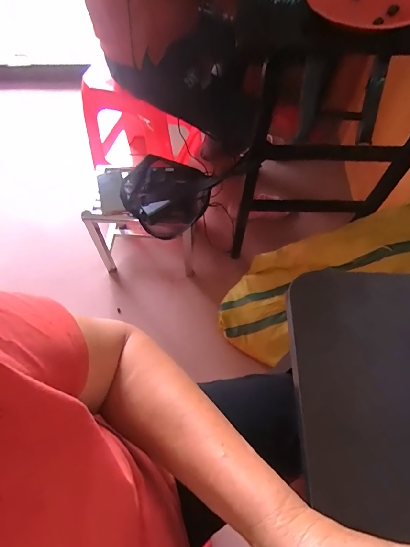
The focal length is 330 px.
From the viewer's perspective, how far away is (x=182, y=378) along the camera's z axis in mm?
312

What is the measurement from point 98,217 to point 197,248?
448mm

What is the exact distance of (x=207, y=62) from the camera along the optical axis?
45.34 inches

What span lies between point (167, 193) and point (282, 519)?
0.788 metres

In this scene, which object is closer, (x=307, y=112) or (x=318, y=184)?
(x=307, y=112)

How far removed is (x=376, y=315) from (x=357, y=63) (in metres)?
0.597

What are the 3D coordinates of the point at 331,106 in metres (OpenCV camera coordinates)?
(0.281, -0.372, 0.754)

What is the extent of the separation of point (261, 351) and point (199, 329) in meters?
0.254

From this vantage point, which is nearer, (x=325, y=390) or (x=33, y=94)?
(x=325, y=390)

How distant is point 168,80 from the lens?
1050mm

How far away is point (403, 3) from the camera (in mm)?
613

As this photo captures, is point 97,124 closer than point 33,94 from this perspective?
Yes

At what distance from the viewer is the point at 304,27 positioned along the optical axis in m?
0.633

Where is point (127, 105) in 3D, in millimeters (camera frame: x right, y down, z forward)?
(-270, -578, 1132)

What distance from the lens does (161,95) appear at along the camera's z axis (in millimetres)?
1116

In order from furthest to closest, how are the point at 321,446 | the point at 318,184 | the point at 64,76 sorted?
1. the point at 64,76
2. the point at 318,184
3. the point at 321,446

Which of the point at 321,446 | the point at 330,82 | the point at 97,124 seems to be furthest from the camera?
the point at 97,124

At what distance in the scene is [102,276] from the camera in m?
1.213

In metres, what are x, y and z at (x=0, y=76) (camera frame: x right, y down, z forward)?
(-1.058, -1.019, 1.669)

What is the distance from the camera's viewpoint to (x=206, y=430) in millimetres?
269

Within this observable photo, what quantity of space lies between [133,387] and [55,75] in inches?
74.07

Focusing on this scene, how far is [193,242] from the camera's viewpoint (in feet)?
4.278

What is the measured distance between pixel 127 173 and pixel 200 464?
0.888 metres
